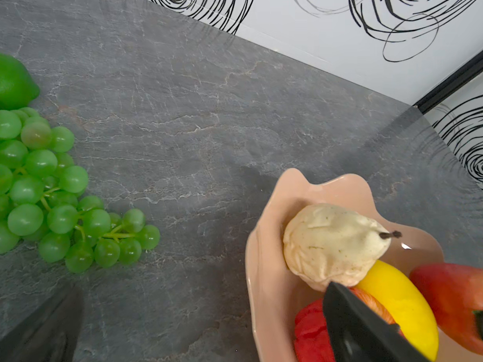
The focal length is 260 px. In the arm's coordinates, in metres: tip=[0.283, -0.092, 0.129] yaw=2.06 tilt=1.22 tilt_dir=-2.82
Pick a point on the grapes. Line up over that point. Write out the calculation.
Grapes: at (27, 182)
Where the gripper would land: (131, 342)
Error right in the image ≈ -0.088 m
Error up in the image ≈ 0.072 m
Image right, in the arm's axes = (cos(yaw), sin(yaw)) = (cos(2.06), sin(2.06)) = (-0.470, 0.883)
Image up, in the arm's axes = (-sin(yaw), cos(yaw)) = (-0.883, -0.470)
Move = error right × image right + error up × image up = -0.088 × (-0.470, 0.883) + 0.072 × (-0.883, -0.470) = (-0.022, -0.112) m
Target = tip + move = (0.283, -0.092) + (-0.022, -0.112) = (0.261, -0.204) m
Length of the move = √((-0.022)² + (-0.112)²) = 0.114 m
Lined up already (within 0.02 m)? 0.114 ≥ 0.02, so no
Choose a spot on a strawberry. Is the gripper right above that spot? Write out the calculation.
Strawberry: at (458, 296)
Where the gripper would land: (131, 342)
Error right in the image ≈ 0.240 m
Error up in the image ≈ 0.027 m
Image right, in the arm's axes = (cos(yaw), sin(yaw)) = (cos(2.06), sin(2.06)) = (-0.470, 0.883)
Image up, in the arm's axes = (-sin(yaw), cos(yaw)) = (-0.883, -0.470)
Move = error right × image right + error up × image up = 0.240 × (-0.470, 0.883) + 0.027 × (-0.883, -0.470) = (-0.137, 0.199) m
Target = tip + move = (0.283, -0.092) + (-0.137, 0.199) = (0.146, 0.107) m
Length of the move = √((-0.137)² + 0.199²) = 0.242 m
Lined up (within 0.02 m)? 0.242 ≥ 0.02, so no
